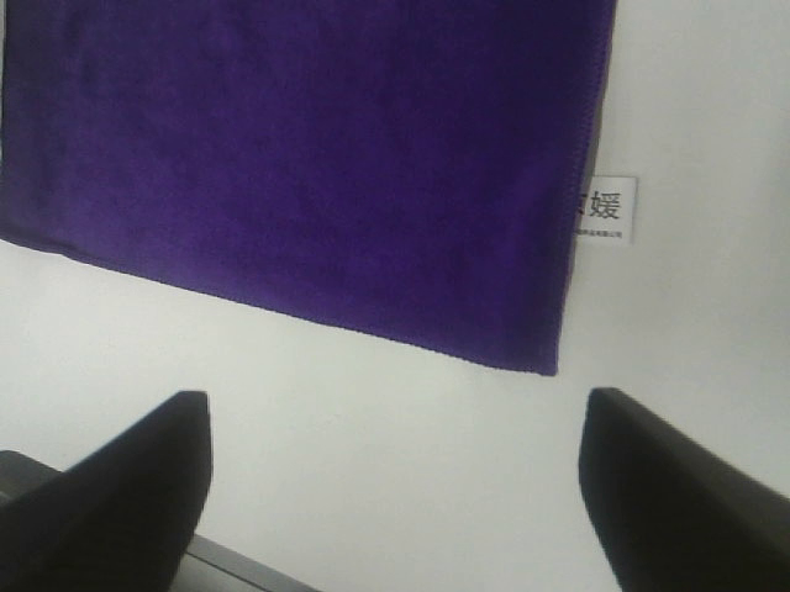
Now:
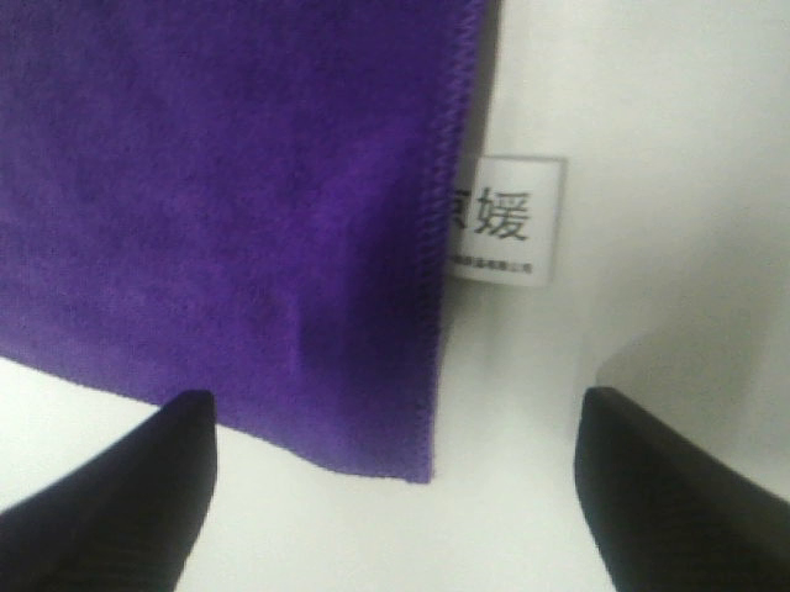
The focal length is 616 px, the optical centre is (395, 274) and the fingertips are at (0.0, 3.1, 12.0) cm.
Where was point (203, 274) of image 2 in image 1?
[421, 245]
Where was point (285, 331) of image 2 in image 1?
[470, 279]
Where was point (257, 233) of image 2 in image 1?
[459, 220]
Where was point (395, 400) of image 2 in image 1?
[538, 318]
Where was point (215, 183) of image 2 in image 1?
[437, 192]
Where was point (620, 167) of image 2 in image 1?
[665, 181]
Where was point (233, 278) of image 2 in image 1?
[440, 247]
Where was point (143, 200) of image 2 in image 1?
[394, 205]
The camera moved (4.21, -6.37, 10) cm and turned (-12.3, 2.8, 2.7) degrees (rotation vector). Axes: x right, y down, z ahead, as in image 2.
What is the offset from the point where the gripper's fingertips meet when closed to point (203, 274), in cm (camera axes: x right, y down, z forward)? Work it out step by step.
Match in image 1: (421, 245)
Lens distortion: small
Without the rotation = (421, 245) rotated by (12.3, -2.8, -2.7) degrees = (387, 109)
Disparity in x = 387 - 203 = 184 px
Pixels from centre = 387 - 395 = -8 px
Depth = (focal length * move right - pixels from centre * move ahead) / disparity = (616 * 4.21 - (-8) * 10) / 184 = (2593.36 - (-80)) / 184 = 2673.36 / 184 = 14.5 cm
Right of the camera = (x - centre x) * depth / focal length = (203 - 395) * 14.5 / 616 = -4.5 cm
Down from the camera = (y - centre y) * depth / focal length = (274 - 274) * 14.5 / 616 = 0.0 cm
Offset = (right, down, depth) - fingertips = (-4.5, 0.0, 14.5) - (0.0, 3.1, 12.0) = (-4.5, -3.1, 2.5) cm
Would closing now pinch that exact spot? no
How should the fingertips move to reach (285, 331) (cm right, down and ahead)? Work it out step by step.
Match in image 1: (470, 279)
Lens distortion: small
Without the rotation = (470, 279) rotated by (12.3, -2.8, -2.7) degrees = (438, 142)
Disparity in y = 142 - 331 = -189 px
Pixels from centre = 142 - 274 = -132 px
Depth = (focal length * move down - pixels from centre * move ahead) / disparity = (616 * (-6.37) - (-132) * 10) / (-189) = (-3923.92 - (-1320)) / (-189) = -2603.92 / (-189) = 13.8 cm
Right of the camera = (x - centre x) * depth / focal length = (285 - 395) * 13.8 / 616 = -2.5 cm
Down from the camera = (y - centre y) * depth / focal length = (331 - 274) * 13.8 / 616 = 1.3 cm
Offset = (right, down, depth) - fingertips = (-2.5, 1.3, 13.8) - (0.0, 3.1, 12.0) = (-2.5, -1.8, 1.8) cm
Would closing now pinch that exact spot? no
